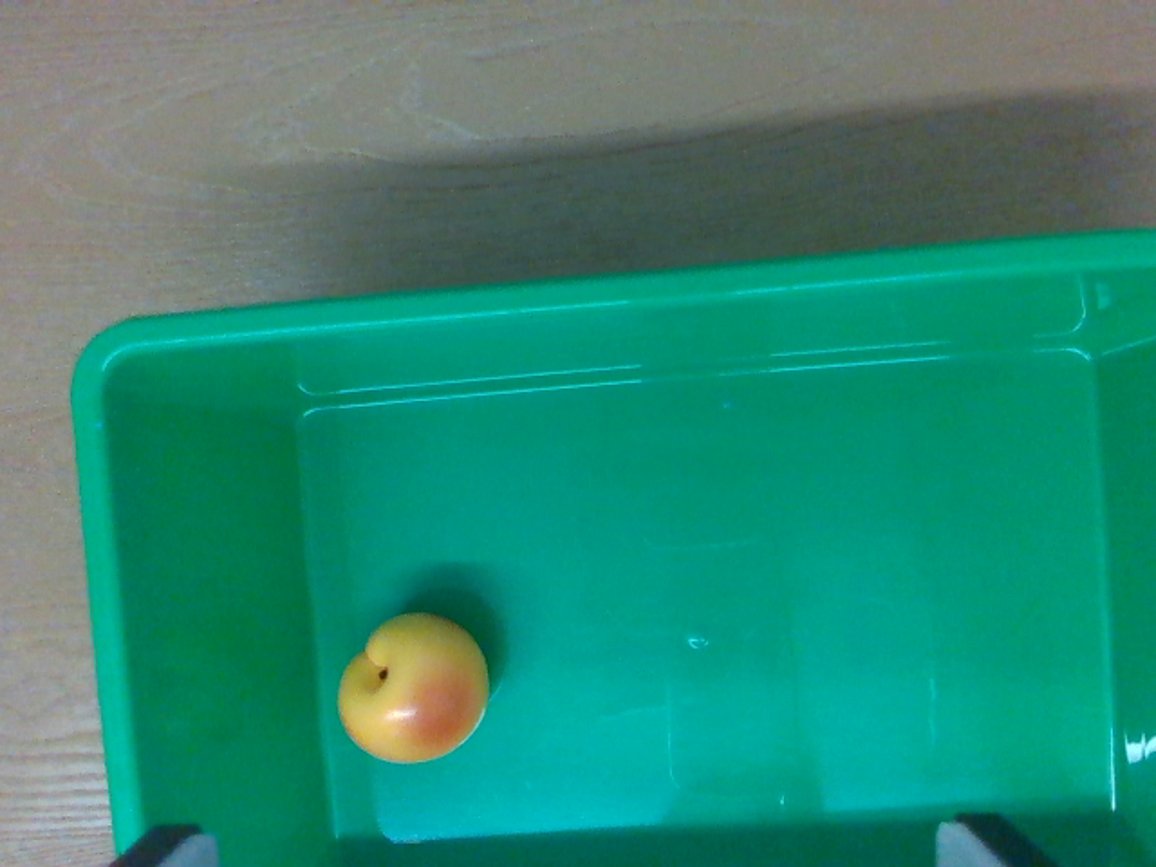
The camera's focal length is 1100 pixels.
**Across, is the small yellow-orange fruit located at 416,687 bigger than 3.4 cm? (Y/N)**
Y

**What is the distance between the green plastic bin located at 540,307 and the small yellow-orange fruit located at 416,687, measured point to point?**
Roughly 17.3 cm in a straight line.

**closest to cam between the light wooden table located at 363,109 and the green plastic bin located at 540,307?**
The green plastic bin, by the look of it.

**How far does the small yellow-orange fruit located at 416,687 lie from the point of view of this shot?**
Roughly 44.0 cm.

